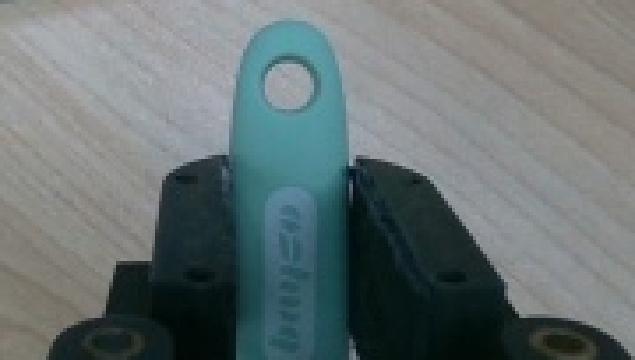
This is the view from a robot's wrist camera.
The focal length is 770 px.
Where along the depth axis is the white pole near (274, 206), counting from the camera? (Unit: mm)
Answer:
I can't spot any white pole.
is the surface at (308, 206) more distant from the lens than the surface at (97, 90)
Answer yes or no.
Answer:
No.
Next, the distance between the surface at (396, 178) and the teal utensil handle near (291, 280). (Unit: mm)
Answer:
Close to 19 millimeters.
